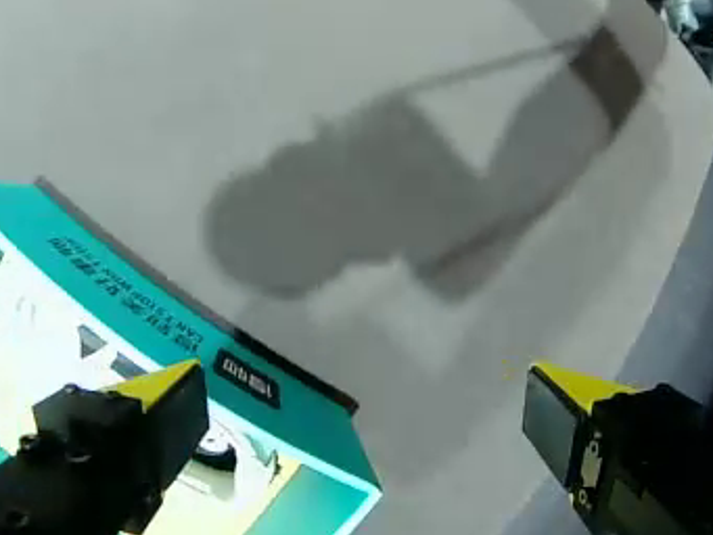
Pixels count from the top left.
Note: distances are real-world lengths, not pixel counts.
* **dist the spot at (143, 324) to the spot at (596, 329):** 46cm.
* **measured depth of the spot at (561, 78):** 41cm.
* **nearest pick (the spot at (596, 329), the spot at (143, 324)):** The spot at (143, 324).
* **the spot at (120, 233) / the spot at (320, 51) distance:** 25cm.
